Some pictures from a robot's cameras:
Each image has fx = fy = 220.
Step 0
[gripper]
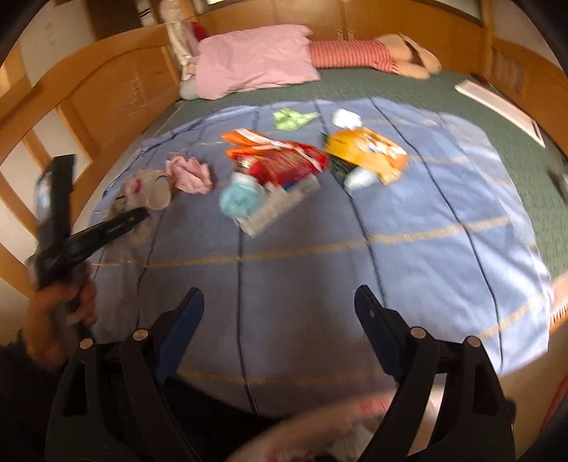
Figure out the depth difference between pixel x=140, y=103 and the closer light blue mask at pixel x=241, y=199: 12.7 in
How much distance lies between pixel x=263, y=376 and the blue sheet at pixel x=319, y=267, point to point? 5.7 in
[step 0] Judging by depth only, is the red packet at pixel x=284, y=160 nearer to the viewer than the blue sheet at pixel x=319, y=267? no
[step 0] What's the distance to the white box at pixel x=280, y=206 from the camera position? 12.3 in
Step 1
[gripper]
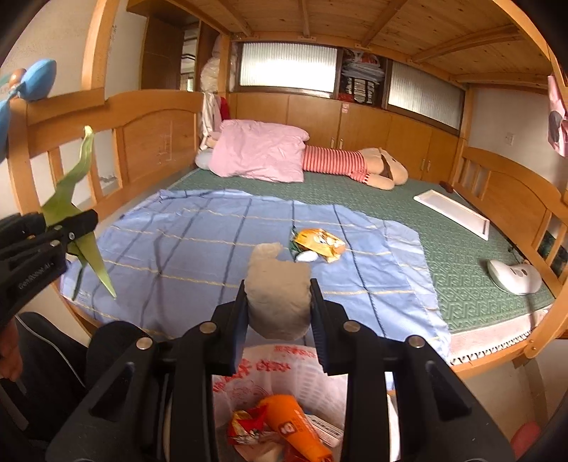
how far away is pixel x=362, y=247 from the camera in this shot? 24.6 in
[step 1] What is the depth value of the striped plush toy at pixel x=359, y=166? 47.6 in
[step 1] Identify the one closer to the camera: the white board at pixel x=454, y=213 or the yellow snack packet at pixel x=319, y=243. the yellow snack packet
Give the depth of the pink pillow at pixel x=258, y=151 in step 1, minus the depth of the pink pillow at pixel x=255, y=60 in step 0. 16.9 in
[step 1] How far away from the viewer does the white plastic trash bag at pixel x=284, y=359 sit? 11.1 in
